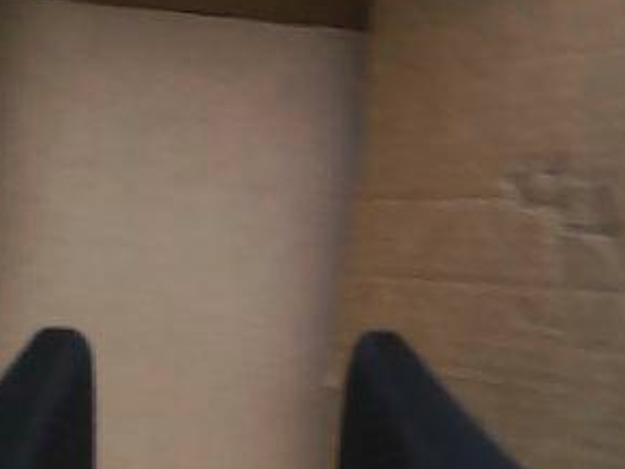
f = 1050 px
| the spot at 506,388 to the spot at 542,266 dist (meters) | 0.03 |
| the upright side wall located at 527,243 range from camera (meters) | 0.27 |
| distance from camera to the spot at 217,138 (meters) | 0.36 |
